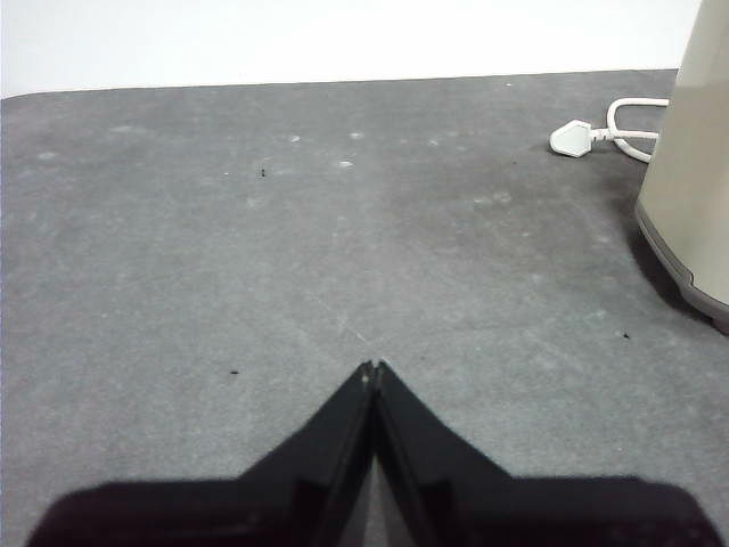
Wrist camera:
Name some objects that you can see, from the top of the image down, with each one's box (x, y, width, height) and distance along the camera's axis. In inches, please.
1. beige appliance: [636, 0, 93, 334], 11.8 in
2. white power plug: [550, 120, 43, 37], 19.3 in

